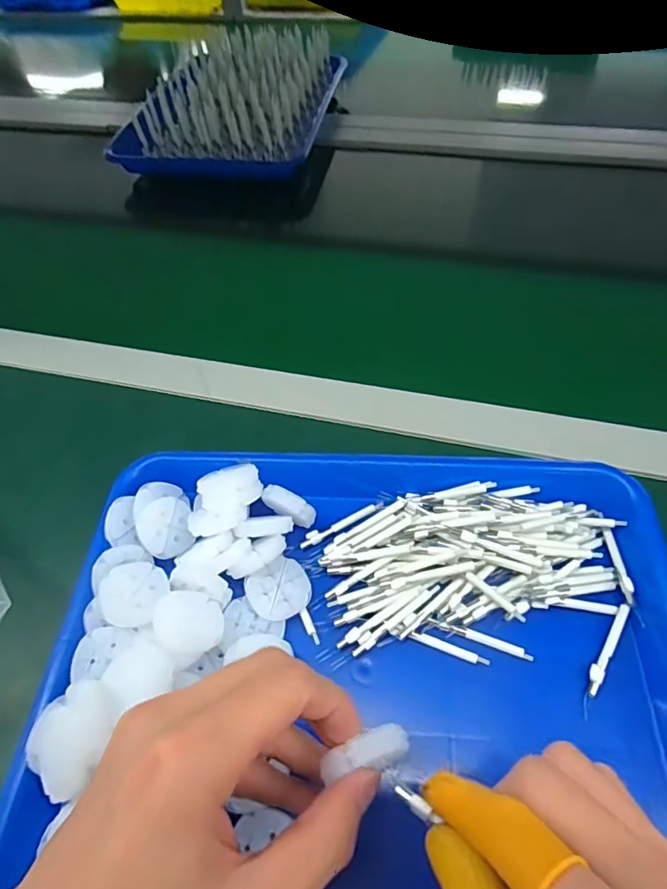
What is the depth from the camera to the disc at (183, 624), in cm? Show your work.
Opposite edges: (151, 624), (224, 624)
Actual span across the view ≈ 3.7 cm
Span in pixels = 224 - 151 = 73 px
Focal length ≈ 510 px
Depth = focal length × actual span / span in pixels = 510 × 3.7 / 73 = 25.8 cm
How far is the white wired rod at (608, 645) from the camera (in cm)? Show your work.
Opposite edges: (624, 603), (588, 696)
Actual span across the view ≈ 5.3 cm
Span in pixels = √((624 - 588)² + (696 - 603)²) = 100 px
Depth = focal length × actual span / span in pixels = 510 × 5.3 / 100 = 27.0 cm
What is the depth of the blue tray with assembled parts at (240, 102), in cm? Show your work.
Opposite edges: (106, 157), (345, 59)
Actual span across the view ≈ 33.6 cm
Span in pixels = √((345 - 106)² + (157 - 59)²) = 258 px
Depth = focal length × actual span / span in pixels = 510 × 33.6 / 258 = 66.4 cm
